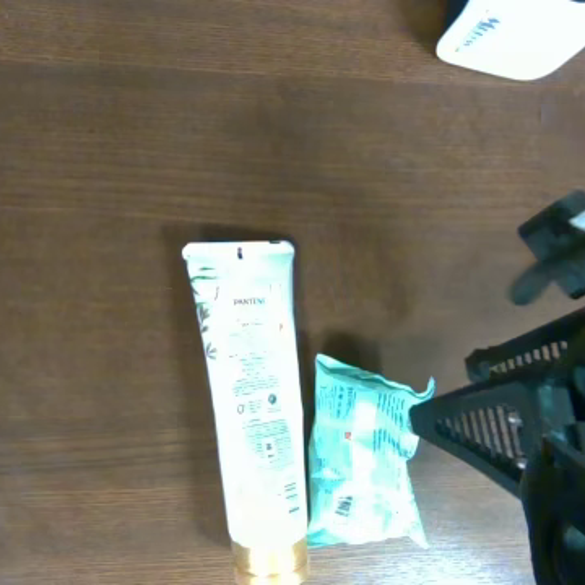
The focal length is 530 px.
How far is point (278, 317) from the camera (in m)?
0.341
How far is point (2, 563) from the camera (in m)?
0.335
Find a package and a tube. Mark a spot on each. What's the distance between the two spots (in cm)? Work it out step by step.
Package: pixel (364, 439), depth: about 33.0 cm
Tube: pixel (241, 270), depth: about 34.0 cm
Gap in the image plane: about 13.1 cm
Depth gap = 34.0 - 33.0 = 1.0 cm
Total distance = sqrt(gap in the image plane^2 + depth gap^2) = sqrt(13.1^2 + 1.0^2) = 13.1 cm
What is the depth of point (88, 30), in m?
0.351
